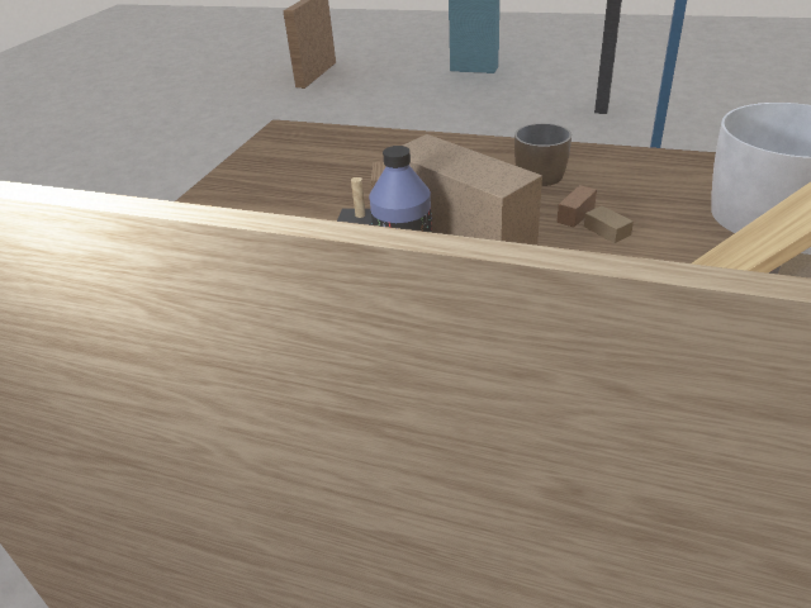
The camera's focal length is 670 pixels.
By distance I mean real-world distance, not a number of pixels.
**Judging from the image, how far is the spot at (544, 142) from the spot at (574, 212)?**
~19 cm.

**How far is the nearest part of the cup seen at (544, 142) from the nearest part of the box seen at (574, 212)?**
~6 cm.

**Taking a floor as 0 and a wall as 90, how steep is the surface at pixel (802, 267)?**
~90°.

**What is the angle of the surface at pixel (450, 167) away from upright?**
~90°.

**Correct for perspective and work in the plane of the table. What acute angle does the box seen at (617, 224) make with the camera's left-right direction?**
~56°.

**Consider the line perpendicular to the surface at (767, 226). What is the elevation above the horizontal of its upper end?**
~38°.

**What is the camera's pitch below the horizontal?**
~37°.

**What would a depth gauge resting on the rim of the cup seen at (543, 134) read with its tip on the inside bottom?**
~6 cm.

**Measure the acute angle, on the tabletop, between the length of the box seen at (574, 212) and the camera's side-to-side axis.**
~52°.

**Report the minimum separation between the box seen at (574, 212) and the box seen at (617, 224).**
~1 cm.

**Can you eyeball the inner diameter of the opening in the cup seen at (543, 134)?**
~8 cm.

